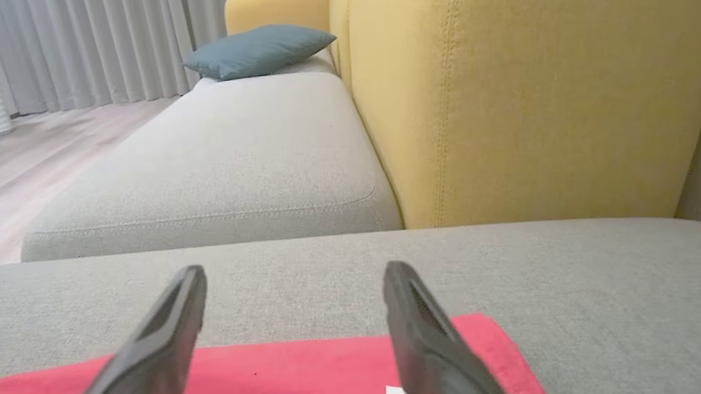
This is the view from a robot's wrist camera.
Operator: Depth estimate for the spot at <99, 45>, please.
A. 3.46m
B. 7.89m
C. 5.22m
Robot: A. 3.46m
Operator: Estimate, in the real 3D scene, the distance from the spot at <518, 150> to the spot at <220, 100>.
A. 0.89m
B. 1.78m
Robot: A. 0.89m
Operator: Tell me if the spot at <135, 161> is beyond 1m from the camera.
A. Yes
B. No
Robot: B. No
Operator: I'd like to know how much farther the spot at <145, 40> is than the spot at <220, 100> from where the camera is.
A. 1.30m
B. 0.74m
C. 2.29m
Robot: C. 2.29m
